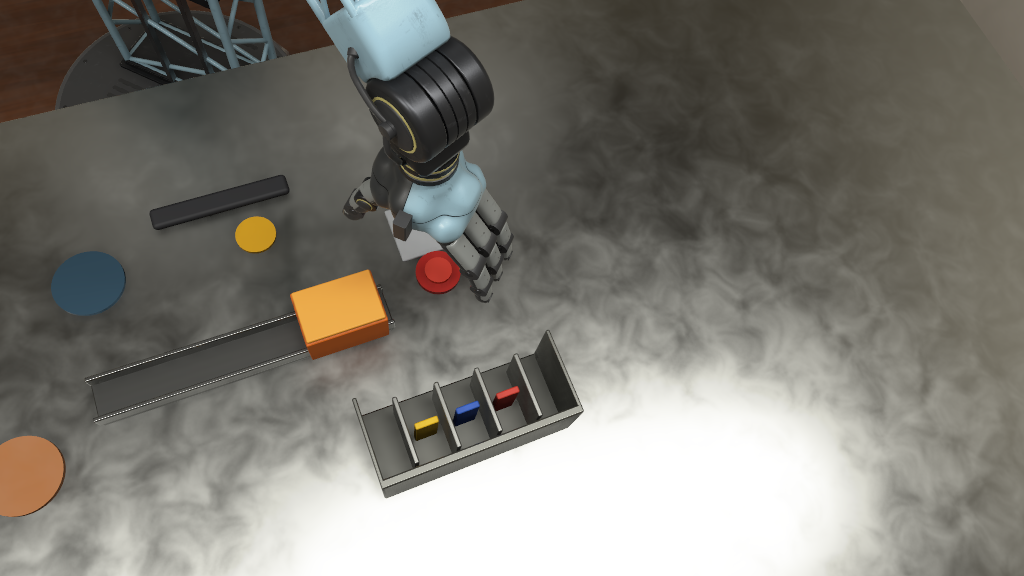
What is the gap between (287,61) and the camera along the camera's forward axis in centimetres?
110.5

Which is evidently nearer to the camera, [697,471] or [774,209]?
[697,471]

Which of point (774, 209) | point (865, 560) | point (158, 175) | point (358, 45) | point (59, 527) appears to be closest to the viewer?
point (358, 45)

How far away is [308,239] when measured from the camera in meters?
1.01

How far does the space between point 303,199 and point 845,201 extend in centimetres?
79.7

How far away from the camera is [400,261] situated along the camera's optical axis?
1.01 meters

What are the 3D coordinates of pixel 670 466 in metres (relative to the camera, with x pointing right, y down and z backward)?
(0.202, 0.227, -0.956)

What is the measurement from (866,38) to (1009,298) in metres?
0.48

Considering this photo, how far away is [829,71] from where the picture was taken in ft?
4.02

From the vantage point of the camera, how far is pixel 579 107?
1138mm

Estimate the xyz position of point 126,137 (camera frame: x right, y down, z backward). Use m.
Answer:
(-0.528, -0.206, -1.029)

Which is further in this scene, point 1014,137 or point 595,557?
point 1014,137

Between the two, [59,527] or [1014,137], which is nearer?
[59,527]

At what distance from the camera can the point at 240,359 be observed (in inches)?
36.35

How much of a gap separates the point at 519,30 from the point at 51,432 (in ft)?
2.78

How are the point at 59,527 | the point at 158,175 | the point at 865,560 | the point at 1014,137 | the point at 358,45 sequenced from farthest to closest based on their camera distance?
the point at 1014,137 → the point at 158,175 → the point at 865,560 → the point at 59,527 → the point at 358,45

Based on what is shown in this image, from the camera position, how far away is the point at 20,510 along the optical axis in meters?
0.84

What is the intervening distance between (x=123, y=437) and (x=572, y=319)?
0.57 m

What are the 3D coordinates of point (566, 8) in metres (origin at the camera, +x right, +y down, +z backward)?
(0.087, -0.448, -1.205)

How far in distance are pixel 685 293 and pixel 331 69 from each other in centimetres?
60.9

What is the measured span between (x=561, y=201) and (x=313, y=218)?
34.6cm

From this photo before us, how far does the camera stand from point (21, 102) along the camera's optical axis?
1991 millimetres

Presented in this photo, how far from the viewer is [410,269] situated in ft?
3.31
